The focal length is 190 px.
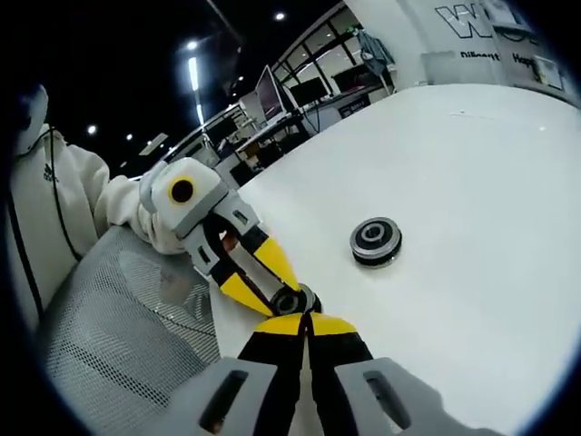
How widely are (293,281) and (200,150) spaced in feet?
19.549

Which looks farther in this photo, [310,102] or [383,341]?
[310,102]

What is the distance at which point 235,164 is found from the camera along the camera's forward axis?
367.3cm

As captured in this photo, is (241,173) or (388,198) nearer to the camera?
(388,198)

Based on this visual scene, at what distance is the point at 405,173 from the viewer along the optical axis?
215mm

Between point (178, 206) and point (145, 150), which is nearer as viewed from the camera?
point (178, 206)

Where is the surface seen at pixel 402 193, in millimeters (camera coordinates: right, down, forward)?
(116, -34, 191)

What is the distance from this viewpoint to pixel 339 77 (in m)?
2.728

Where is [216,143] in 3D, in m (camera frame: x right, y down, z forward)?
(-1.624, -1.551, 3.297)

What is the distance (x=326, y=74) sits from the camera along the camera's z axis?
3307 millimetres

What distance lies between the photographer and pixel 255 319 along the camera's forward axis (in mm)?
163

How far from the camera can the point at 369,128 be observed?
43.0 centimetres

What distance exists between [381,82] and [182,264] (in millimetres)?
2755

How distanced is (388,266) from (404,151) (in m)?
0.213

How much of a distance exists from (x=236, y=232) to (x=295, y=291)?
0.262ft

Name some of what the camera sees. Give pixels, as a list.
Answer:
- black rubber ring [292, 301]

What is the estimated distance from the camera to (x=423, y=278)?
0.112 meters

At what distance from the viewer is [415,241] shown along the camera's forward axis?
0.139m
